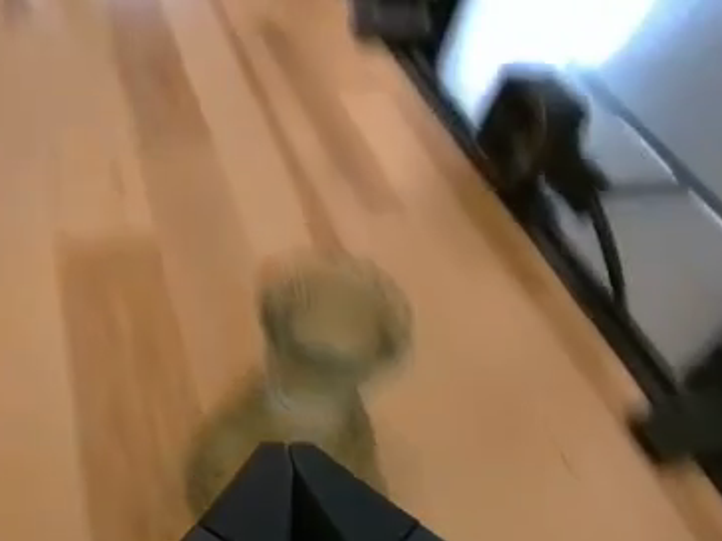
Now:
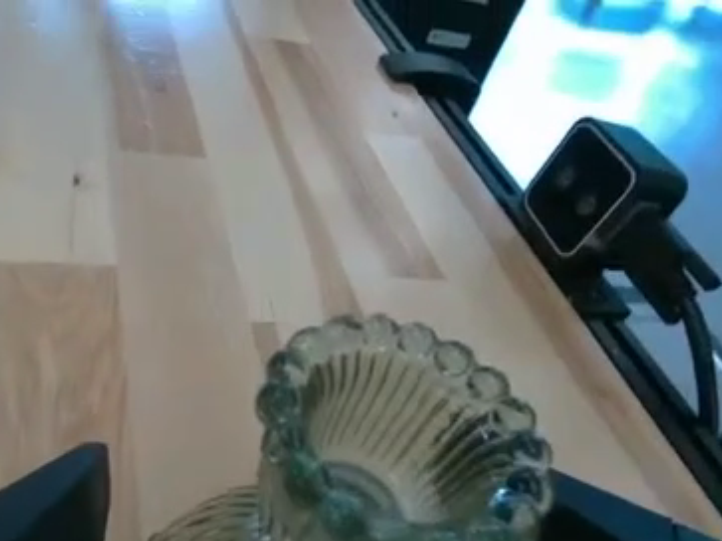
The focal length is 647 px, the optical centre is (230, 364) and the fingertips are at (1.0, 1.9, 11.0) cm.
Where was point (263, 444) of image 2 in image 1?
[269, 338]
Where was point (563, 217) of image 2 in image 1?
[503, 150]
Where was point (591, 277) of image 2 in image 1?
[530, 193]
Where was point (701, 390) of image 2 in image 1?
[611, 273]
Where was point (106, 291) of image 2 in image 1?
[152, 252]
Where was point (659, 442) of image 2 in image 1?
[580, 317]
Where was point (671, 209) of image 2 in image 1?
[576, 132]
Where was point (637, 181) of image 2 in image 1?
[549, 117]
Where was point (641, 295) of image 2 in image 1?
[564, 199]
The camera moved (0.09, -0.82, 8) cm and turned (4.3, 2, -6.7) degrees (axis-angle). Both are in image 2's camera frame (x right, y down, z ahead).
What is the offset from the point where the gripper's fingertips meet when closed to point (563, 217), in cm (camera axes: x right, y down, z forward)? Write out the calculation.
Match in image 1: (503, 150)
Lens distortion: small
Without the rotation = (503, 150) rotated by (-4.3, -2, 6.7) degrees = (491, 236)
Shift in x = 491 - 563 = -72 px
Pixels from centre = 491 - 230 = 261 px
Depth = (focal length × move right - pixels from centre × move ahead) / shift = (647 × 0.09 - 261 × 8) / (-72) = (58.23 - 2088) / (-72) = -2029.77 / (-72) = 28.2 cm
Right of the camera ≈ 14.7 cm
Down from the camera ≈ -6.4 cm
Offset = (right, down, depth) - fingertips = (14.7, -6.4, 28.2) - (1.0, 1.9, 11.0) = (13.7, -8.3, 17.2) cm
Would the fingertips close on that exact spot? no
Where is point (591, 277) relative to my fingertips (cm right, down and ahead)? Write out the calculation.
Match in image 1: (530, 193)
Lens distortion: small
Without the rotation = (530, 193) rotated by (-4.3, -2, 6.7) degrees = (513, 280)
Shift in x = 513 - 591 = -78 px
Pixels from centre = 513 - 230 = 283 px
Depth = (focal length × move right - pixels from centre × move ahead) / shift = (647 × 0.09 - 283 × 8) / (-78) = (58.23 - 2264) / (-78) = -2205.77 / (-78) = 28.3 cm
Right of the camera ≈ 16.0 cm
Down from the camera ≈ -3.8 cm
Offset = (right, down, depth) - fingertips = (16.0, -3.8, 28.3) - (1.0, 1.9, 11.0) = (15.0, -5.7, 17.3) cm
Would the fingertips close on that exact spot? no
